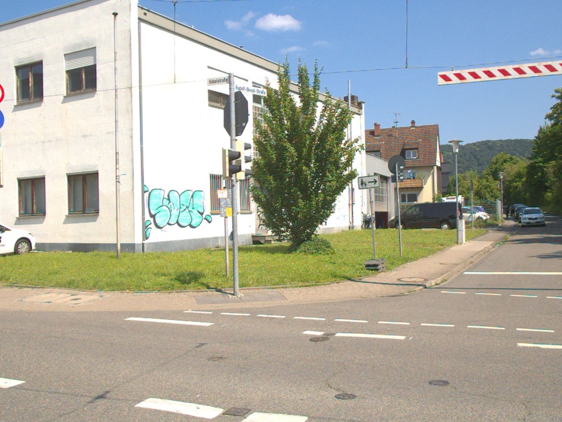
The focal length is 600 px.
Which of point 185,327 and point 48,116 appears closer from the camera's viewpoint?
point 185,327

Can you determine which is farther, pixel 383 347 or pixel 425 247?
pixel 425 247

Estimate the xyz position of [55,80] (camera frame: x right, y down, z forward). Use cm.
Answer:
(-849, -469, 2260)

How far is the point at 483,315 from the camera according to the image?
32.7 ft

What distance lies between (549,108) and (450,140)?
151 feet

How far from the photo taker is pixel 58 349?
24.9 feet

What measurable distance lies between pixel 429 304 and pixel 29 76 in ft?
61.4

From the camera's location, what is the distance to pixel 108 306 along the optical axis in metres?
11.6

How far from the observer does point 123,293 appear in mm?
12874

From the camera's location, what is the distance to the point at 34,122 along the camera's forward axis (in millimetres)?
23166

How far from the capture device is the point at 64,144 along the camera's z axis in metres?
22.4

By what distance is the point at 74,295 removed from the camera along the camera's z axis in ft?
42.3

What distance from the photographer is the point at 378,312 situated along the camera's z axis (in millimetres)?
10458

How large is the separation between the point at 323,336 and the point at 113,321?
138 inches

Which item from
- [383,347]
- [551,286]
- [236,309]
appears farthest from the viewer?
[551,286]

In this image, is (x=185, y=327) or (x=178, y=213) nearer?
(x=185, y=327)

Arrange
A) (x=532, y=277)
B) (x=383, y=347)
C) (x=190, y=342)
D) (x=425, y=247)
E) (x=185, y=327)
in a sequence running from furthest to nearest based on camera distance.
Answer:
(x=425, y=247), (x=532, y=277), (x=185, y=327), (x=190, y=342), (x=383, y=347)

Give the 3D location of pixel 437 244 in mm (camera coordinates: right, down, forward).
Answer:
(6520, 1321, 25084)

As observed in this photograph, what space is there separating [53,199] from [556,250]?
19.2m

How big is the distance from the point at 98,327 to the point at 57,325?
0.74 meters

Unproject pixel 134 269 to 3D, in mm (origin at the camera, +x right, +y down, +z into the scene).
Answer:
(-3763, 1438, 15394)

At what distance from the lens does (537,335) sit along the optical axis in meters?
8.41

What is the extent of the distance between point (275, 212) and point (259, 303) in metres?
8.10
